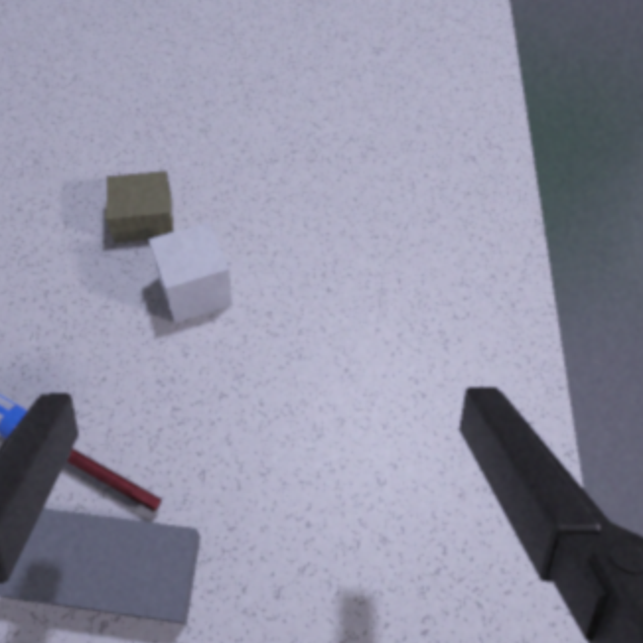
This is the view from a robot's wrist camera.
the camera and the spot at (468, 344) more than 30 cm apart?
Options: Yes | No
No
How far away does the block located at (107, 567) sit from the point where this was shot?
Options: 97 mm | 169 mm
169 mm
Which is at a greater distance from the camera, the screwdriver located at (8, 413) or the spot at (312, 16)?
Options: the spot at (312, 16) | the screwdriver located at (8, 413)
the spot at (312, 16)
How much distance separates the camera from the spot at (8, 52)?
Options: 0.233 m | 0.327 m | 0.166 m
0.327 m
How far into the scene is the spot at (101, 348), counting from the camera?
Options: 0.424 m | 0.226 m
0.226 m
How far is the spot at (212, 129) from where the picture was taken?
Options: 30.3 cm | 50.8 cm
30.3 cm
